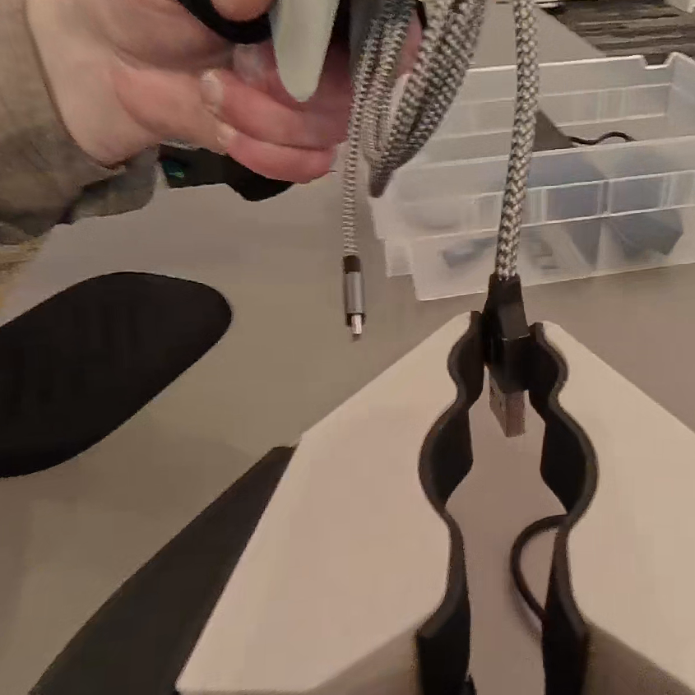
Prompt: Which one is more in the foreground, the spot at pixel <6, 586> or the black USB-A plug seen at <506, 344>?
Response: black USB-A plug seen at <506, 344>

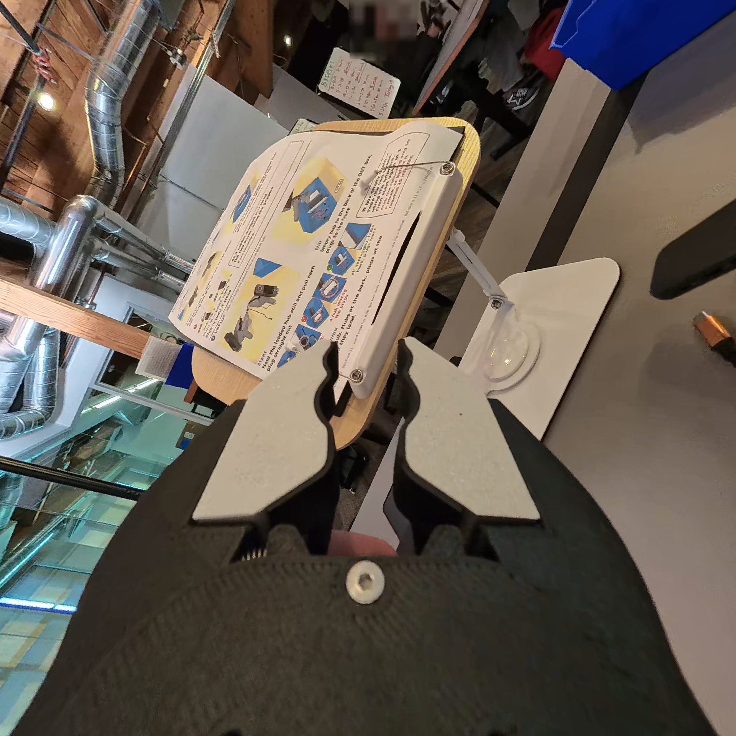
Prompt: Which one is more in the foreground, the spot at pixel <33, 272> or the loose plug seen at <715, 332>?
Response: loose plug seen at <715, 332>

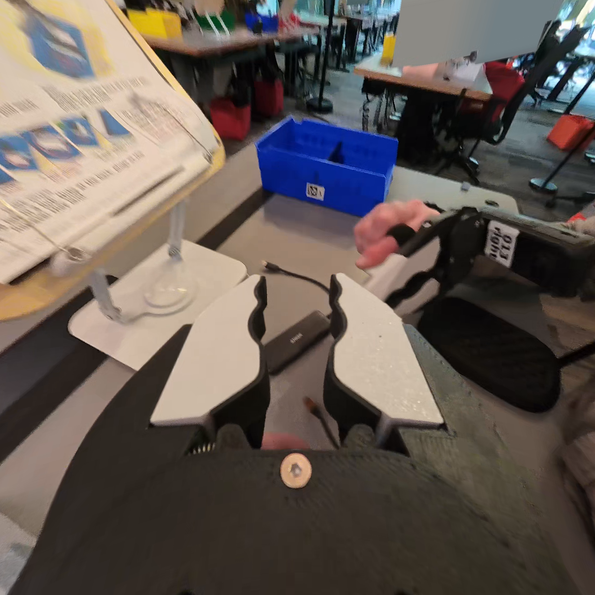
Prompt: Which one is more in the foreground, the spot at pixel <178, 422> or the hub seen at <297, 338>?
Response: spot at pixel <178, 422>

